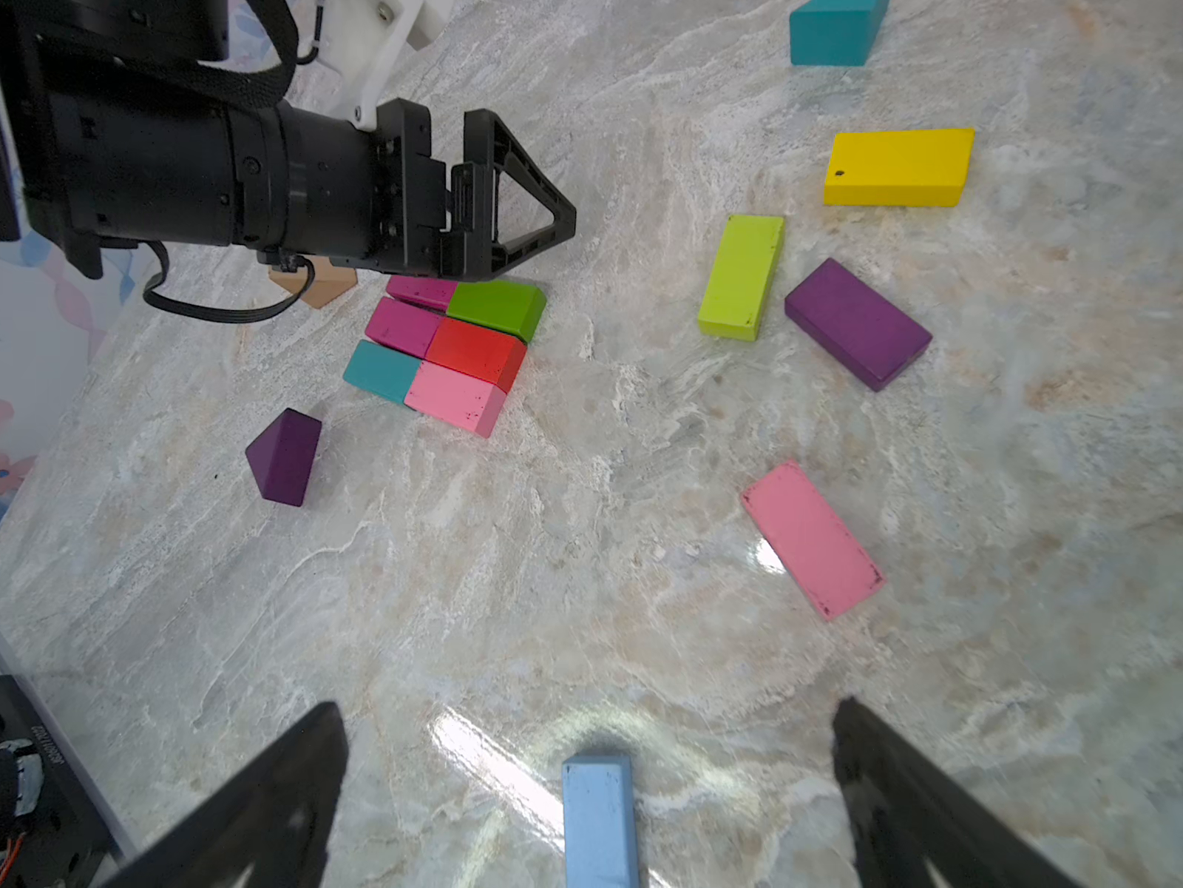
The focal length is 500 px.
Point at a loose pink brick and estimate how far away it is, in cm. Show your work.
Location: (812, 539)
Opposite edges: (781, 563), (840, 518)
Size in pixels = sqrt((840 - 781)**2 + (563 - 518)**2) = 74 px
Physical size ~ 3.0 cm
Distance = focal length * physical size / size in pixels = 500 * 3.0 / 74 = 20.3 cm
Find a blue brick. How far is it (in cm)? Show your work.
Location: (598, 819)
Opposite edges: (564, 823), (635, 819)
Size in pixels = sqrt((635 - 564)**2 + (823 - 819)**2) = 71 px
Physical size ~ 3.1 cm
Distance = focal length * physical size / size in pixels = 500 * 3.1 / 71 = 21.8 cm
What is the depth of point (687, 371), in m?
0.269
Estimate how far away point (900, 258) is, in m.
0.246
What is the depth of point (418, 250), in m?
0.223
